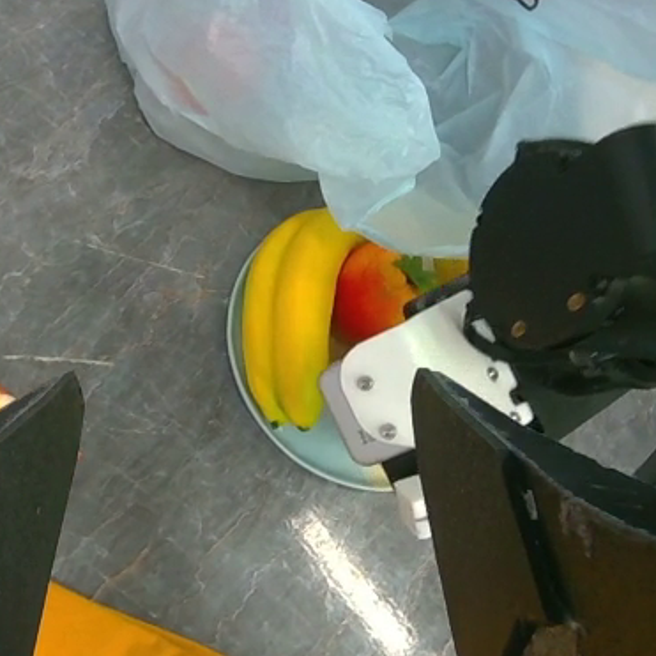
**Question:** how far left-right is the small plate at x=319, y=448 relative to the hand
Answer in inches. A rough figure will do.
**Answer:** right by 2

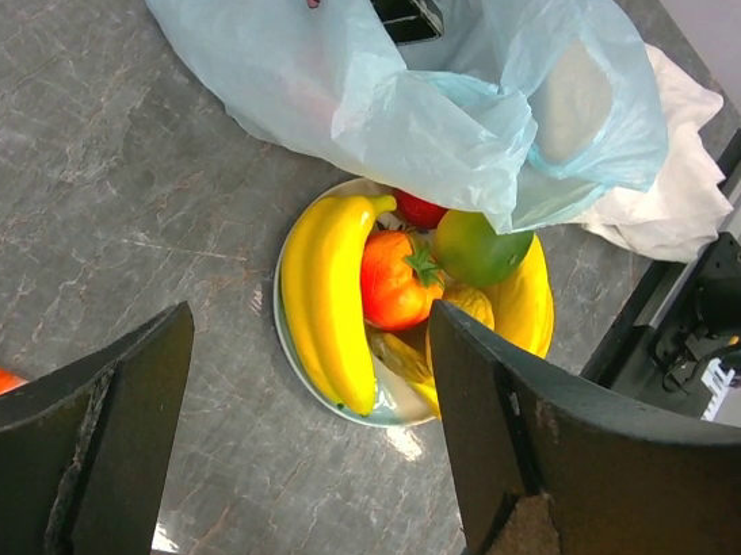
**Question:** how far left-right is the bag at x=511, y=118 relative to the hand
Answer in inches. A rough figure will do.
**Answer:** right by 5

